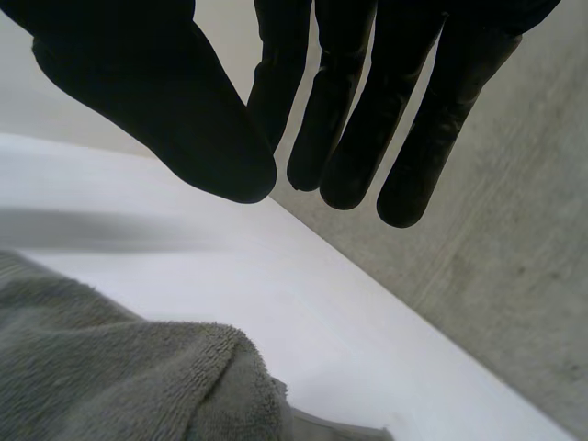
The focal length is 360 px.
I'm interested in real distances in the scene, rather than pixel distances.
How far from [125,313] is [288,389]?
160 millimetres

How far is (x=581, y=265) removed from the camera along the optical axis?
471 mm

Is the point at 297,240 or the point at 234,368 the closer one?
the point at 234,368

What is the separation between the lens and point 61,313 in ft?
0.926

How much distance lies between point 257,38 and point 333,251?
1.653 ft

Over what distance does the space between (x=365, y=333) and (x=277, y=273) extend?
0.149 meters

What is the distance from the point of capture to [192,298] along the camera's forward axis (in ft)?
1.294

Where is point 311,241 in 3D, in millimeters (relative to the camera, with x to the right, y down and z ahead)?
(42, 47, 717)

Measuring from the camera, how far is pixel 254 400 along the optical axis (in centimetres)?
23.6

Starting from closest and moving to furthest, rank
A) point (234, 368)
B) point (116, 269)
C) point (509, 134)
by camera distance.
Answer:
1. point (234, 368)
2. point (116, 269)
3. point (509, 134)

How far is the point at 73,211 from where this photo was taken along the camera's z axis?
18.19 inches

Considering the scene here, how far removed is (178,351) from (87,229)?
0.246 meters

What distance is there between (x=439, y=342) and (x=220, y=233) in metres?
0.376

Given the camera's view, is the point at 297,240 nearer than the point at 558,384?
No

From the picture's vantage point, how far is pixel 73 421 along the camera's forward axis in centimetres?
20.3

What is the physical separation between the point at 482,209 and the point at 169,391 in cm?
51.4

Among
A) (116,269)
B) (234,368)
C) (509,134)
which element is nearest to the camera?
(234,368)

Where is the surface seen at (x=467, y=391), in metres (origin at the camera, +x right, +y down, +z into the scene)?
(0.223, 0.221, 0.454)

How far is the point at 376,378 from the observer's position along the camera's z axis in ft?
1.308

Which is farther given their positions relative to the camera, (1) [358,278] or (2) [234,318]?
(1) [358,278]

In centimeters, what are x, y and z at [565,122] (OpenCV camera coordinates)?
(37.5, -12.9, 48.9)

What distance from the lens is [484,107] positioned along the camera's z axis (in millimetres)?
560

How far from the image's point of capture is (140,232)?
0.477 metres
